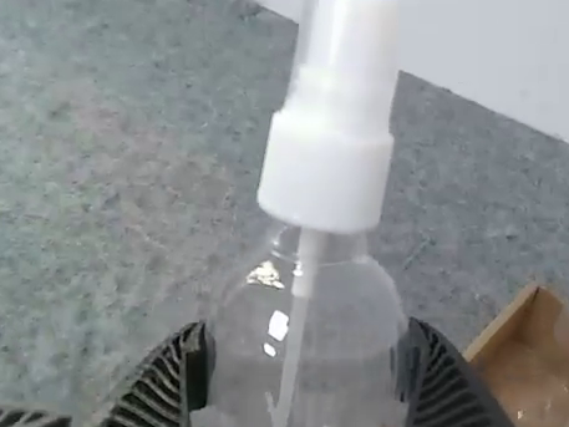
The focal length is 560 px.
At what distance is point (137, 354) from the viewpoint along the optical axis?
1.023ft

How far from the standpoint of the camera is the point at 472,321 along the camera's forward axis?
1.064 ft

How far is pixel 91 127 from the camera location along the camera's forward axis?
0.429 meters

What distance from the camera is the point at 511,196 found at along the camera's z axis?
0.389 m

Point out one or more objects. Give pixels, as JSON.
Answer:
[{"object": "clear bottle", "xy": [316, 341]}]

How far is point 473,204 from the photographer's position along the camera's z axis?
0.384 metres

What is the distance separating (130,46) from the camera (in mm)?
495

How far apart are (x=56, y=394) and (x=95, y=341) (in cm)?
3.2

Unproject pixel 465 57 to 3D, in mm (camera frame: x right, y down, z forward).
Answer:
(143, -124, 438)

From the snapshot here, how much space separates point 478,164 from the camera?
40.9 cm

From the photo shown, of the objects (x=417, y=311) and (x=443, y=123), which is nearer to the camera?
(x=417, y=311)

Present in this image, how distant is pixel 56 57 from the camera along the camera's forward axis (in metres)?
0.484

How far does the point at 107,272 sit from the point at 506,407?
24.0 centimetres

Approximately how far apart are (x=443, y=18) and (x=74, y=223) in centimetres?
30.7

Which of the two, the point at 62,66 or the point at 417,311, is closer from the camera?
the point at 417,311

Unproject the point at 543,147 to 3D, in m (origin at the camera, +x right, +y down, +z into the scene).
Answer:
(0.200, -0.051, 0.422)

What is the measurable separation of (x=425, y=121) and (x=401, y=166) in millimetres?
56

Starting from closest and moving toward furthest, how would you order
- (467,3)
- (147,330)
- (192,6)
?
(147,330)
(467,3)
(192,6)
